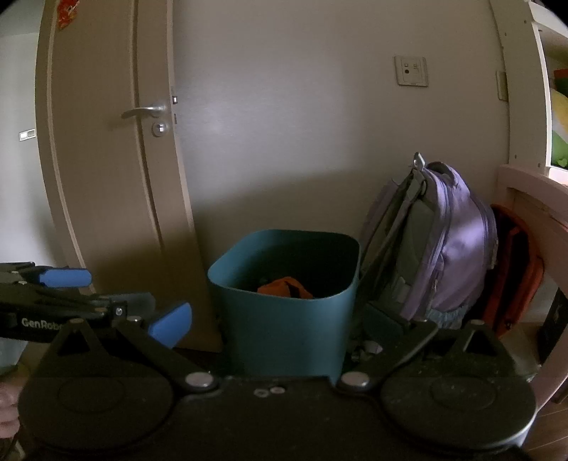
what depth is the spot at pixel (279, 233) at
20.5 inches
i need the depth for the spot at pixel (455, 155)
21.2 inches
Distance from the spot at pixel (175, 151) to the spot at pixel (396, 153)?
24.2 inches
Is the spot at pixel (203, 215) further away from the camera than the spot at pixel (273, 380)? Reply YES or NO.
YES
What's the z-distance of the spot at pixel (166, 140) from the camera?
27.6 inches
From this vantage point, how far off is the spot at pixel (396, 153)?
23.6 inches
Give an estimate of the distance between the spot at pixel (166, 140) and the spot at pixel (203, 215).
11.5 inches
